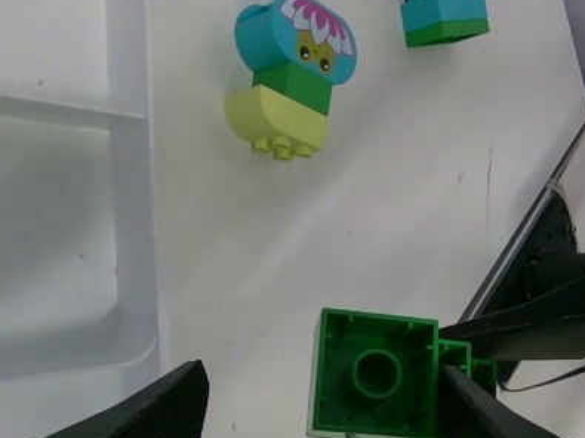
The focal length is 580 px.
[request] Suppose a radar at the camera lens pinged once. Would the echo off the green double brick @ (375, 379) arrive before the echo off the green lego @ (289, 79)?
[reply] yes
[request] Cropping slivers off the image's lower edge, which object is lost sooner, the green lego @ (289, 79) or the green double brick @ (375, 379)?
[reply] the green double brick
